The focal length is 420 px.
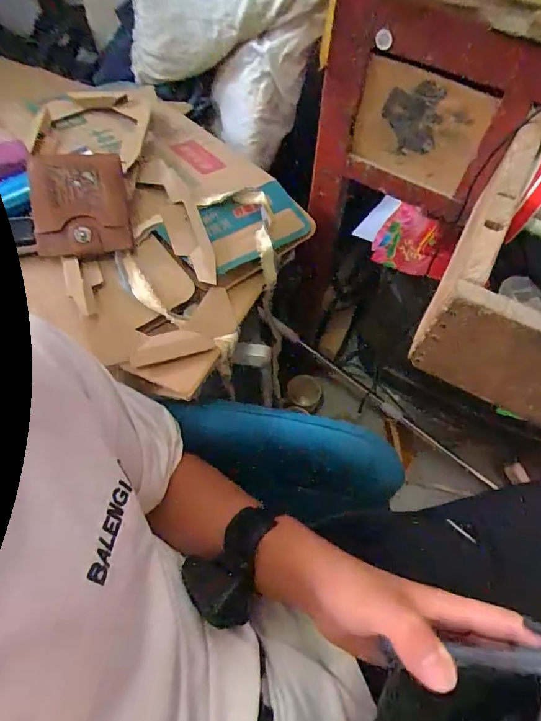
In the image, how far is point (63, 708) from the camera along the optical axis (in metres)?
0.208

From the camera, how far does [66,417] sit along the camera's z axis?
0.263 m

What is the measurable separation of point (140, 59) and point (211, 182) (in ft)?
1.148

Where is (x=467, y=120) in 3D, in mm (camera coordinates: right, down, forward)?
(191, -234, 404)

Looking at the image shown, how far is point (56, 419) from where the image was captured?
0.843 ft

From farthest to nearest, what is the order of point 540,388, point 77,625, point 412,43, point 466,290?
1. point 412,43
2. point 540,388
3. point 466,290
4. point 77,625

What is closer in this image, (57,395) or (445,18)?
(57,395)

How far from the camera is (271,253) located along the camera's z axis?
501 millimetres

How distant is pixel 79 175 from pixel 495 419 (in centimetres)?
92.3

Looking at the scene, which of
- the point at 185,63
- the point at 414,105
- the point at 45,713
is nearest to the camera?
the point at 45,713

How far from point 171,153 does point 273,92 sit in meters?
0.201

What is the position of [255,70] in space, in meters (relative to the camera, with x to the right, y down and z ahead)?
(-0.023, -0.433, 0.621)

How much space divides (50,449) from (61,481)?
0.067 ft

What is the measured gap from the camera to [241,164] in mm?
570

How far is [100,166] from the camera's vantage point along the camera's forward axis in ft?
1.492

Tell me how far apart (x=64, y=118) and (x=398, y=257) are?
53.8 centimetres

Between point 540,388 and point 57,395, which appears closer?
point 57,395

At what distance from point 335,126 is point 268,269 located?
0.179 metres

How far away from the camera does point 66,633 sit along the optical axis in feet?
0.726

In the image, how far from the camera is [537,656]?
19.1 centimetres

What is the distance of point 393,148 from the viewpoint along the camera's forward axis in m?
0.462

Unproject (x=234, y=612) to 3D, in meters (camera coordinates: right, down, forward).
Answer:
(-0.028, 0.194, 0.320)

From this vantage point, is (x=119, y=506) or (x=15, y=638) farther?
(x=119, y=506)
